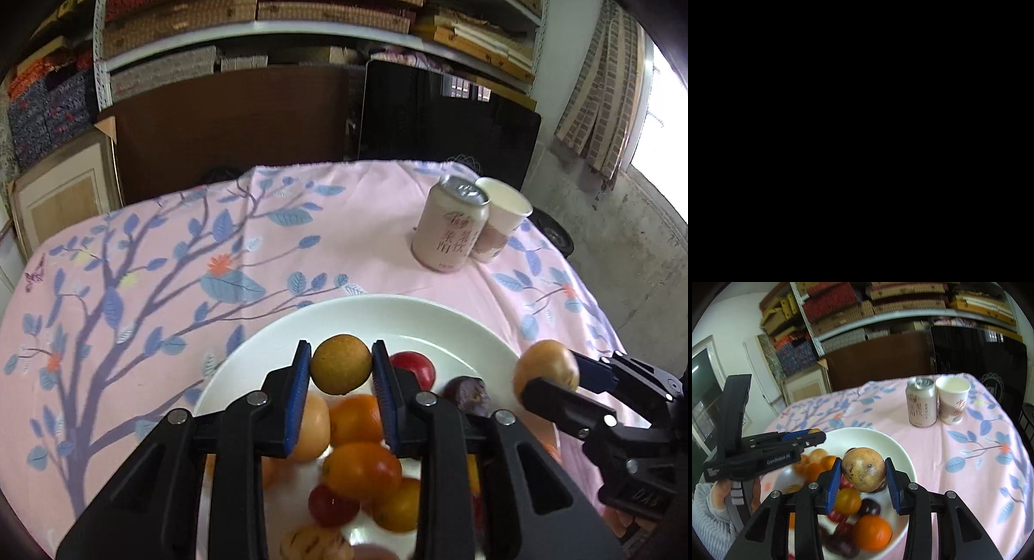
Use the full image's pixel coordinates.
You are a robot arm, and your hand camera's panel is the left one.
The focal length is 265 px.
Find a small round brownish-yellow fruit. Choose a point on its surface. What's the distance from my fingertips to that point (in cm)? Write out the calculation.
Where the fingertips would meet: pixel (339, 352), depth ≈ 13.1 cm
Small round brownish-yellow fruit: pixel (341, 365), depth ≈ 10.9 cm
Forward = object depth - fingertip depth = 10.9 - 13.1 = -2.2 cm
Right of the fingertips ≈ 0.1 cm
Down from the fingertips ≈ 0.0 cm
Total distance = sqrt(forward^2 + right^2 + down^2) = sqrt((-2.2)^2 + 0.1^2 + 0.0^2) = 2.2 cm
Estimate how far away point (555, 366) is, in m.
0.09
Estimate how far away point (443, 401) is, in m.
0.07
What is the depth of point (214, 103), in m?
0.64
